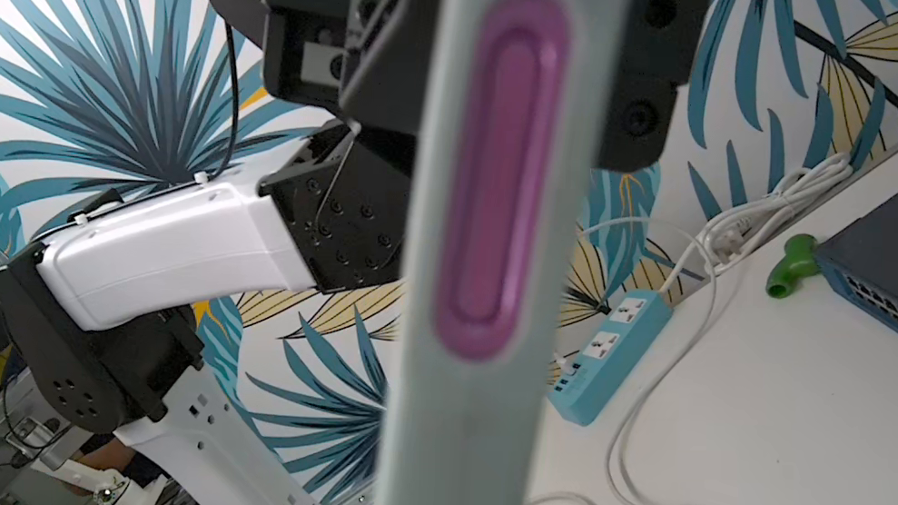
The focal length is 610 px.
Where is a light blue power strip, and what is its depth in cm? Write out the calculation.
Position in the image: (606, 360)
Endpoints: (562, 416), (656, 293)
Span in pixels = √((656 − 562)² + (416 − 293)²) = 155 px
Physical span ≈ 16.6 cm
Depth = focal length × physical span / span in pixels = 610 × 16.6 / 155 = 65.3 cm
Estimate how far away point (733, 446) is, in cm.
49.8
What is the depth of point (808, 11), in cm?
63.8
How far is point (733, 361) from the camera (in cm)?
56.4
